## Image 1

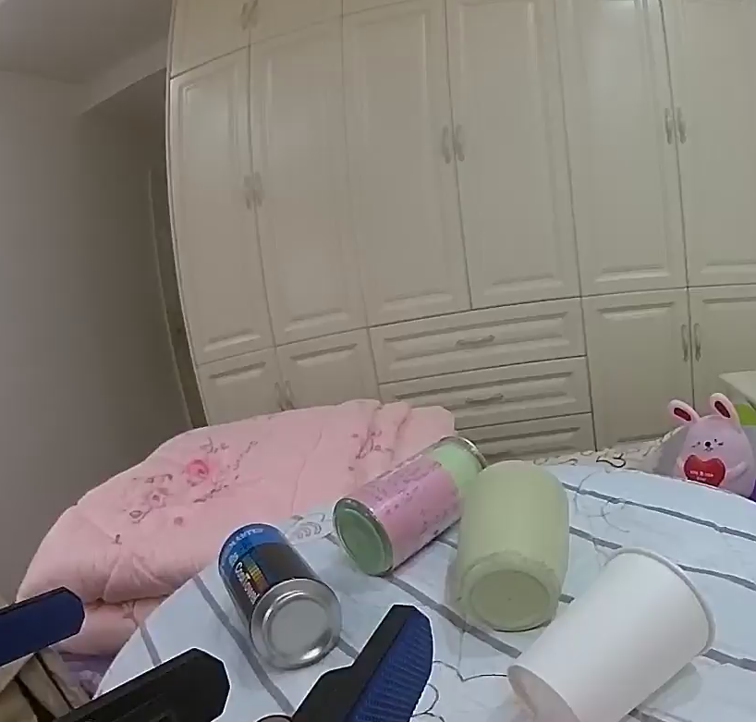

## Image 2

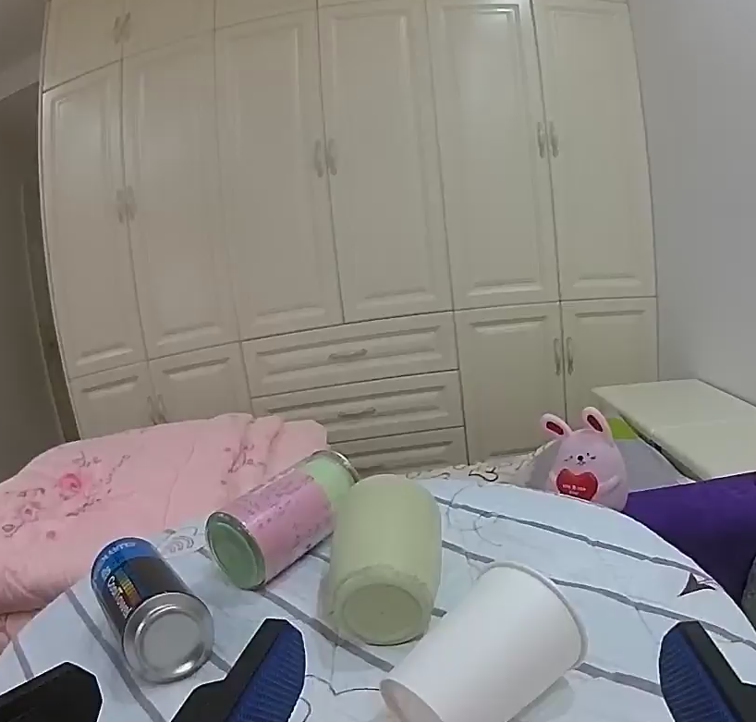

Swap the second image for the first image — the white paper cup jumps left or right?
right
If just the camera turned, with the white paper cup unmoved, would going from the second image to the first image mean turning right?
no
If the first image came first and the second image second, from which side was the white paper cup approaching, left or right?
right
